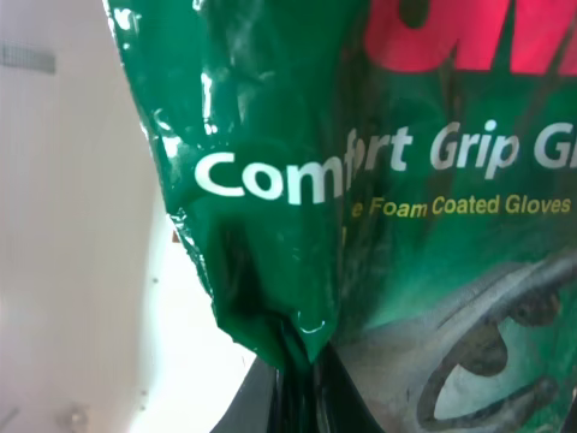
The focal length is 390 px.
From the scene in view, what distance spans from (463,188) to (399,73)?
1.35 inches

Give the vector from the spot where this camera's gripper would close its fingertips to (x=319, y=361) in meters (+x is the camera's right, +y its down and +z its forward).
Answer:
(0.004, -0.005, -0.017)

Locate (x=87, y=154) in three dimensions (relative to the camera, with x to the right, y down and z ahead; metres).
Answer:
(-1.200, -0.370, 2.349)

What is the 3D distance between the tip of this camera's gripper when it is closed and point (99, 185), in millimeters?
2561

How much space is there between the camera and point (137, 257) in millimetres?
2453

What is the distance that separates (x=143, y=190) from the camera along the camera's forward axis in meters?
2.410

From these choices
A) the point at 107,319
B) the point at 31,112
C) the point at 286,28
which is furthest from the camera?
the point at 107,319

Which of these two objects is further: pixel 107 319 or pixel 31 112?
pixel 107 319

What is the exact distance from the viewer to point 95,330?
2.462m

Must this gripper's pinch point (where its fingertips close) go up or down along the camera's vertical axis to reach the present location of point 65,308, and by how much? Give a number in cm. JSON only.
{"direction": "down", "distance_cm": 53.2}

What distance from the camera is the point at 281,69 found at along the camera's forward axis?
6.4 cm

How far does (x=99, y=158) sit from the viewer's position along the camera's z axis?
235.9cm

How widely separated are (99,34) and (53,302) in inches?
64.03

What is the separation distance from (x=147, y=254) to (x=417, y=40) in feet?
8.403

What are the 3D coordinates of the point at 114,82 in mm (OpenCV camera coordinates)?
(-1026, -794, 2321)

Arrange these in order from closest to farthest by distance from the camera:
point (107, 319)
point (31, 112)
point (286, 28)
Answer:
point (286, 28), point (31, 112), point (107, 319)

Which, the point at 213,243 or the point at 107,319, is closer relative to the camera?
the point at 213,243

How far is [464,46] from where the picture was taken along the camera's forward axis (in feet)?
0.262

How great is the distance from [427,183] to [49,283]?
2772 mm

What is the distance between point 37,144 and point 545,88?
2.714m

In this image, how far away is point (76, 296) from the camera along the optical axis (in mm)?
2428

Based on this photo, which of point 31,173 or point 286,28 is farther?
point 31,173

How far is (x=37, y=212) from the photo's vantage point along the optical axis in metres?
2.343

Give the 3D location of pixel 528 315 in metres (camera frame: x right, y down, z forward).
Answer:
(0.073, 0.030, 0.116)

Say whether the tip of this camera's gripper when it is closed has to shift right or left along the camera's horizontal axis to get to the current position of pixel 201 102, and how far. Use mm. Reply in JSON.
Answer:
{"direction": "left", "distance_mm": 17}

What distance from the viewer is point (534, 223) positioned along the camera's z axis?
10.2cm

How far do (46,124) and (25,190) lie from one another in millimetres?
408
